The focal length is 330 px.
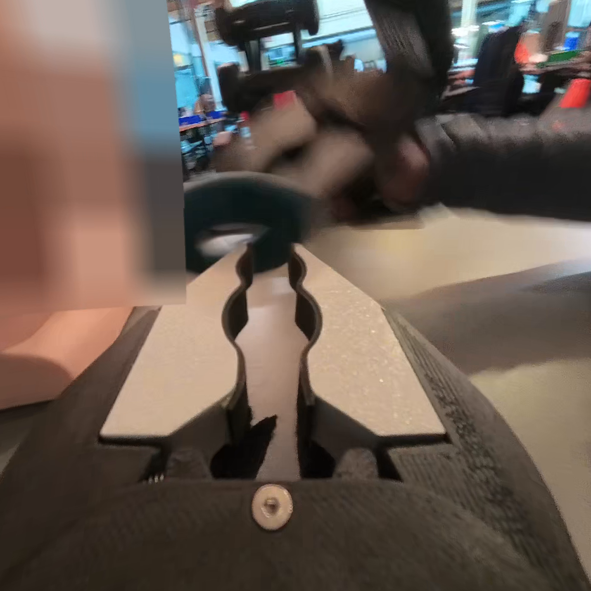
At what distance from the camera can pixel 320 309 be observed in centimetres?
9.8

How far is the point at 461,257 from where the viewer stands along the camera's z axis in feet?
1.10

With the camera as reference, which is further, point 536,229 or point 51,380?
point 536,229

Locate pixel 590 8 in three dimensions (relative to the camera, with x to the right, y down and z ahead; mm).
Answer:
(4031, -3959, 4660)

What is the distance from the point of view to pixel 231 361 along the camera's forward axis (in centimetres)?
7.9

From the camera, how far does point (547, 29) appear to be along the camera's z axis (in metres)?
2.47

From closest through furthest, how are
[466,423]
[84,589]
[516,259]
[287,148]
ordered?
[84,589] → [466,423] → [287,148] → [516,259]

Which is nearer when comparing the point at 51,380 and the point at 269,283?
the point at 51,380

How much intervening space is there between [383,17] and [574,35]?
5286mm

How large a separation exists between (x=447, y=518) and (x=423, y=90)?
0.23 meters

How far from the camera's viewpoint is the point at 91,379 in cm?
7.3

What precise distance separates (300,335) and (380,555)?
0.22 metres

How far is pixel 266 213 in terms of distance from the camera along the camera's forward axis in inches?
5.25

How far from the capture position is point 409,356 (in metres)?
0.08

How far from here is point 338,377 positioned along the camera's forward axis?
0.254ft

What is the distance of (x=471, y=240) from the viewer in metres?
0.36

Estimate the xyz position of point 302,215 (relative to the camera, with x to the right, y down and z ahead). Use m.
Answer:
(0.002, -0.033, 0.138)

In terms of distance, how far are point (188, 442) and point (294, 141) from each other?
0.20 metres

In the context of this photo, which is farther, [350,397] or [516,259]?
[516,259]

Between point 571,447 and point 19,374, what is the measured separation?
0.32 meters

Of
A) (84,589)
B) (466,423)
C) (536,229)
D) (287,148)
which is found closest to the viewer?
(84,589)

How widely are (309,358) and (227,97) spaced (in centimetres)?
47.9

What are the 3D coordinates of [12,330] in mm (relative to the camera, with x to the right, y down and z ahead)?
(-193, 23, 216)
